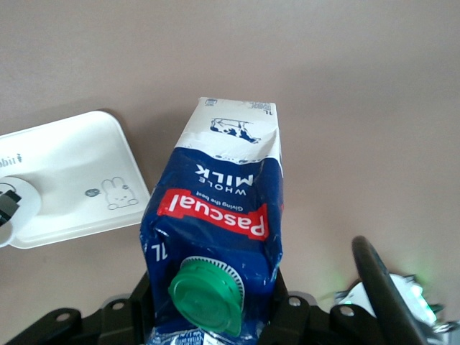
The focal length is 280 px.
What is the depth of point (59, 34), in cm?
39.6
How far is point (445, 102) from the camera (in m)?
0.457
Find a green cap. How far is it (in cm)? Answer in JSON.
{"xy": [205, 294], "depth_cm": 10.7}
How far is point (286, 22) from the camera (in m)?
0.399
